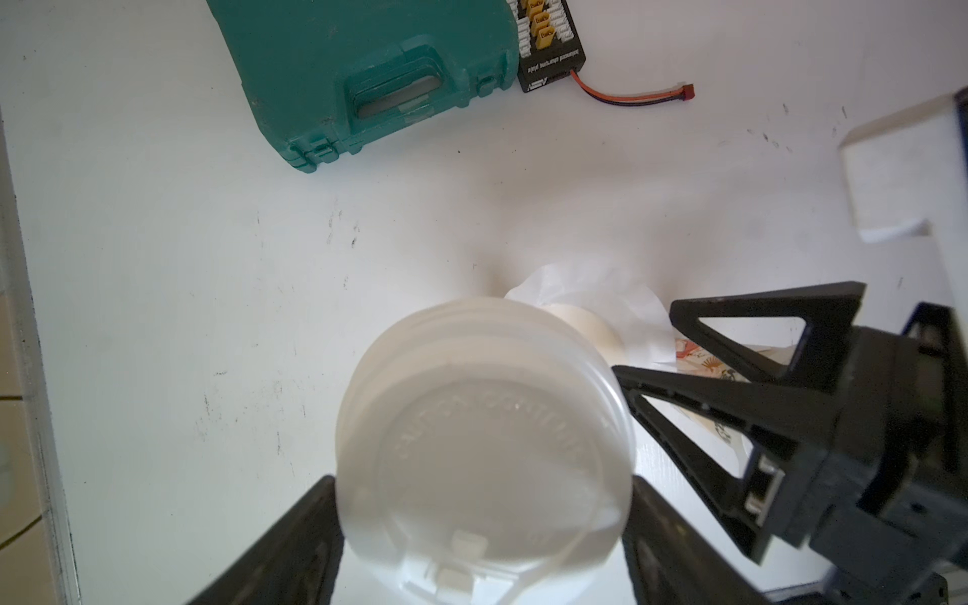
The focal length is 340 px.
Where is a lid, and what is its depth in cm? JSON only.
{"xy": [522, 530], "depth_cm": 8.4}
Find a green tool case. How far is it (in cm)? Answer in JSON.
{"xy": [348, 70], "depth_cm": 29.3}
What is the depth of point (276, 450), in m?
0.352
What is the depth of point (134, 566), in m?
0.349
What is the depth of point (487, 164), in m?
0.357
